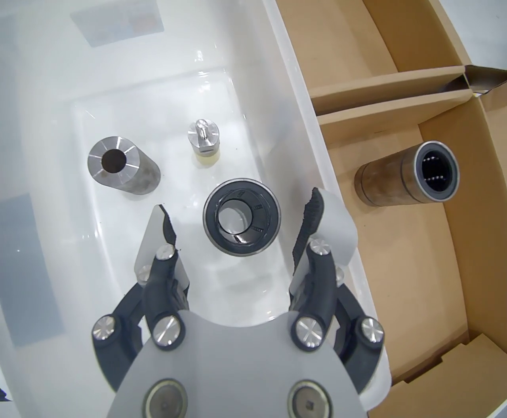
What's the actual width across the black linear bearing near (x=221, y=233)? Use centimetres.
Best guess: 5 cm.
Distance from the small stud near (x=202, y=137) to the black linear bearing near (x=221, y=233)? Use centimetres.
About 8 cm apart.
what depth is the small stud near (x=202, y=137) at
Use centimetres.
The camera is 15 cm from the small stud near (x=202, y=137).
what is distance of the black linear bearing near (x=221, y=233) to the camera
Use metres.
The black linear bearing near (x=221, y=233) sits about 0.12 m away.
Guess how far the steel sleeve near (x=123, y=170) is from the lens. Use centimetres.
It's about 14 cm away.
